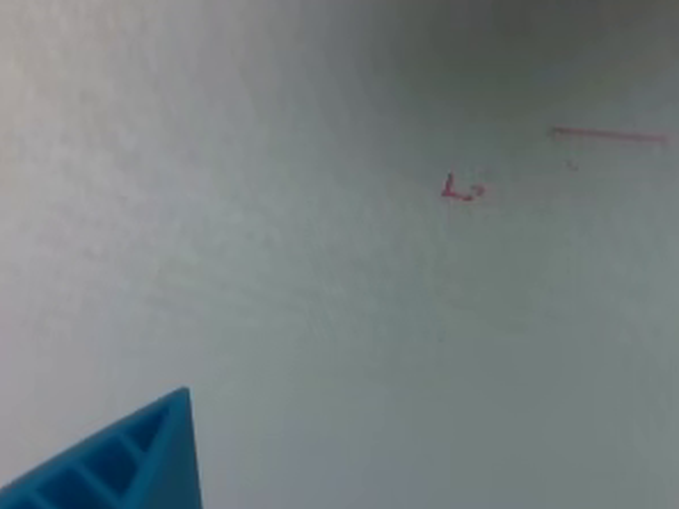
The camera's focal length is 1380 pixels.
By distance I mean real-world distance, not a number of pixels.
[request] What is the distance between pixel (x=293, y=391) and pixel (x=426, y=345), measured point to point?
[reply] About 44 mm, straight-line.
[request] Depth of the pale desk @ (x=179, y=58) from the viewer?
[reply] Roughly 395 mm.
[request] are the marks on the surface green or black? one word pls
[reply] red
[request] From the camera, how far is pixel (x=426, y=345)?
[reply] Somewhere near 423 mm.
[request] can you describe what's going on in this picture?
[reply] it's a close view of a mostly bare, pale grey surface with a few small red marks on it towards the upper right. a blue ribbed piece, probably a gripper finger, pokes in at the bottom left. there's a darker shadow along the top right.
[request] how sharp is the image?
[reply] a bit soft and blurry
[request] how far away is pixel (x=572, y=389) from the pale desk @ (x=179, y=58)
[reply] 155 mm
